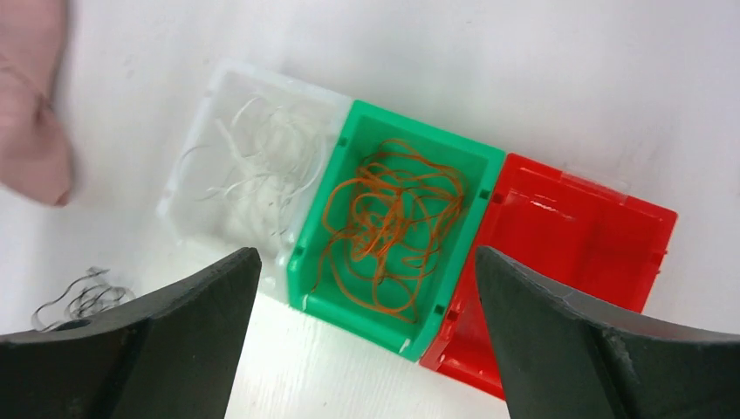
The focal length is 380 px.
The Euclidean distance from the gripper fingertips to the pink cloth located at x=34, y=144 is 416 mm.
